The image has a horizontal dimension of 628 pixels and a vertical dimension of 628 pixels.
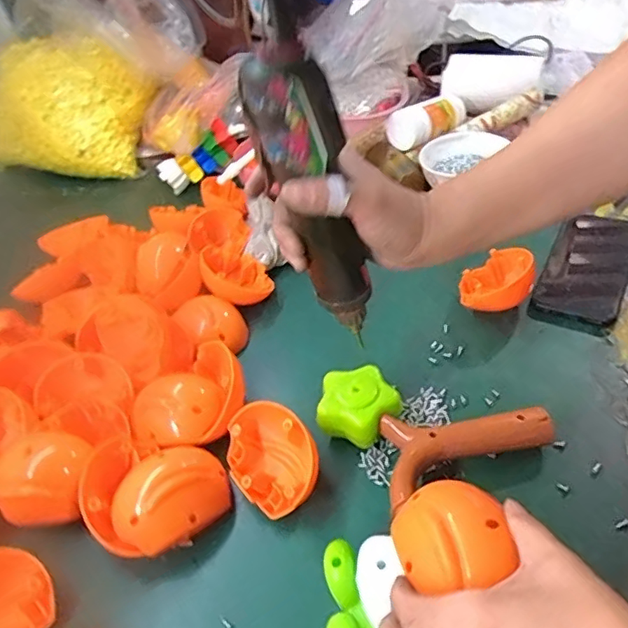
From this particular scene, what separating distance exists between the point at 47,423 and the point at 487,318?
0.412 metres

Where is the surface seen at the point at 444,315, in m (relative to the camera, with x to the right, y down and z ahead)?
(0.132, 0.001, 0.557)

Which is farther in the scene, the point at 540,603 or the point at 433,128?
the point at 433,128

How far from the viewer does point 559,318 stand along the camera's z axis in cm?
54.5

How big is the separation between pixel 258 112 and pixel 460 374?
31.3 centimetres

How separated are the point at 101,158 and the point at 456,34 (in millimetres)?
615

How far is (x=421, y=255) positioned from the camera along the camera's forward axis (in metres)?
0.358

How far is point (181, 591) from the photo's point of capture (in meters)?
0.400

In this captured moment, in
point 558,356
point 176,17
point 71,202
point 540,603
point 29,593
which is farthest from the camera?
point 176,17

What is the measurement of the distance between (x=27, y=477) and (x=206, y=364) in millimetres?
166

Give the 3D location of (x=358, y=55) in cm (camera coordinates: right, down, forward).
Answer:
(5.9, -33.7, 71.2)

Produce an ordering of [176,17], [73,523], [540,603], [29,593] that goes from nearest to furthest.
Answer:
[540,603] < [29,593] < [73,523] < [176,17]

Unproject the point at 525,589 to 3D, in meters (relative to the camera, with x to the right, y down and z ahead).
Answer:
(0.101, 0.132, 0.269)

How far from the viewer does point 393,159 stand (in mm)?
718

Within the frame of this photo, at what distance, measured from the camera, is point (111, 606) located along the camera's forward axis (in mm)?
390

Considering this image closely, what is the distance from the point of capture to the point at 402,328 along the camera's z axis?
550mm

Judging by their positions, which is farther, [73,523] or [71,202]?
[71,202]

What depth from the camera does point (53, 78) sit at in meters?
0.805

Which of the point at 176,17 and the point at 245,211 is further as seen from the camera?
the point at 176,17

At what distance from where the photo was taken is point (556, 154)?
1.126 feet

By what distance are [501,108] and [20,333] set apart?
0.651m

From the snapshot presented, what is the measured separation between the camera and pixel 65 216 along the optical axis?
0.829 metres

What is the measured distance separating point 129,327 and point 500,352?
0.344 metres
